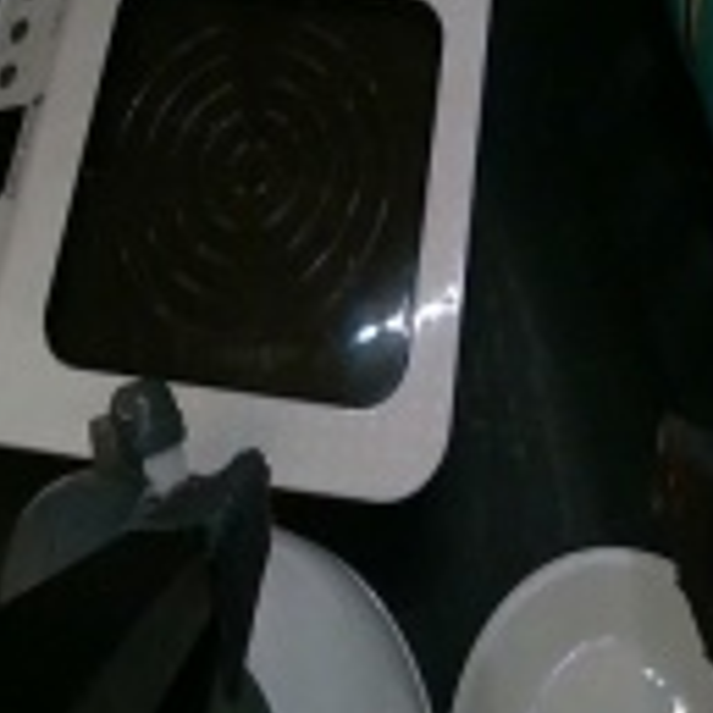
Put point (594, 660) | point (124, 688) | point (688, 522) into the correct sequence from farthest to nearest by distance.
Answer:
1. point (594, 660)
2. point (688, 522)
3. point (124, 688)

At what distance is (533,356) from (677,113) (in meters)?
0.095

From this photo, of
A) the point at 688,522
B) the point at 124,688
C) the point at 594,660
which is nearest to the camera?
the point at 124,688

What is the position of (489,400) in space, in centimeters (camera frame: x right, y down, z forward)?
(4.4, 1.1, 28.7)

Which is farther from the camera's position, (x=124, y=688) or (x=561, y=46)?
(x=561, y=46)

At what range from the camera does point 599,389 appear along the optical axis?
284 millimetres

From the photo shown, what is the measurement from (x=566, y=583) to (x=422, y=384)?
0.203 ft

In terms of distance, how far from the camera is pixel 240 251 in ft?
0.923

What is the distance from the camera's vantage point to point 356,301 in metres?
0.271

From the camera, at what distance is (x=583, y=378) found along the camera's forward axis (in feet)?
0.938

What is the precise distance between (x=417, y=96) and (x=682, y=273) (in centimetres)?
10.3

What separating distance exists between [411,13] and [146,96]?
0.309 ft

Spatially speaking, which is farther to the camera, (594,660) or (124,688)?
(594,660)

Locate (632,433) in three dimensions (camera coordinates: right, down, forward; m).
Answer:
(0.090, 0.019, 0.278)

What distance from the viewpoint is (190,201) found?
0.949 ft

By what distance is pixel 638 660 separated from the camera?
0.807 feet

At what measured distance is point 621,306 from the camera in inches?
11.54

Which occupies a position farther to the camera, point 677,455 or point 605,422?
point 605,422

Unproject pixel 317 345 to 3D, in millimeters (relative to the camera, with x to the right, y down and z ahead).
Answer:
(-11, -2, 268)

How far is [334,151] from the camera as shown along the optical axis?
0.952 ft

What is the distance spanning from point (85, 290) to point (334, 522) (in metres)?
0.096

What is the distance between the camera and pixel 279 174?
0.949ft
